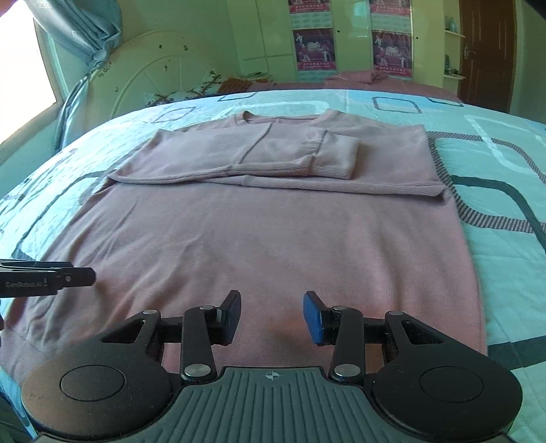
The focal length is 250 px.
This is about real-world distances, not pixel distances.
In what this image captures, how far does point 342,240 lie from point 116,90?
1.394m

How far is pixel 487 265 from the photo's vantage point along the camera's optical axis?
0.542 feet

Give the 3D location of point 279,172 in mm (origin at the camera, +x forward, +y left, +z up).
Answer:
(285, -8, 72)

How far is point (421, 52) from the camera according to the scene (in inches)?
62.90

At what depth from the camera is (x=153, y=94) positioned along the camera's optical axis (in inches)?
48.67

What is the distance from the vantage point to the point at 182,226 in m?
0.254

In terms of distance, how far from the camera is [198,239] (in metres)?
0.236

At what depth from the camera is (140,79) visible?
1.109 meters

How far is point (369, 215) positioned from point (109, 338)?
222 mm

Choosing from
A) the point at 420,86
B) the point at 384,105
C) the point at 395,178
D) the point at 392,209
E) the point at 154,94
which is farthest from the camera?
the point at 420,86

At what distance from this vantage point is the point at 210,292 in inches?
7.46

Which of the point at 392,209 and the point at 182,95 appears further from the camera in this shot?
the point at 182,95

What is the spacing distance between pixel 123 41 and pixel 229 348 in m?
1.550

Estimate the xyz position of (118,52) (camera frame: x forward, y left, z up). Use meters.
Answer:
(0.898, 0.815, 0.969)

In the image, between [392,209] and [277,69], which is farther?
[277,69]

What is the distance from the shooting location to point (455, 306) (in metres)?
0.144

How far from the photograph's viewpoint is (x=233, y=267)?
0.206 meters

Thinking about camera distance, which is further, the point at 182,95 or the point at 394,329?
the point at 182,95

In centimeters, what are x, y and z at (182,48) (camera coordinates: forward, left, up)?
(135.3, 63.3, 131.6)

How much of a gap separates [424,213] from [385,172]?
0.078 m

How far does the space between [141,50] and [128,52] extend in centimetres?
11.0

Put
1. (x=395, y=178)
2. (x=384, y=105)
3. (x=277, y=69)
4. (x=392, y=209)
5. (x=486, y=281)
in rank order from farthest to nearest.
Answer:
(x=277, y=69) → (x=384, y=105) → (x=395, y=178) → (x=392, y=209) → (x=486, y=281)

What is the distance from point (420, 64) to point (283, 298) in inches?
103.52
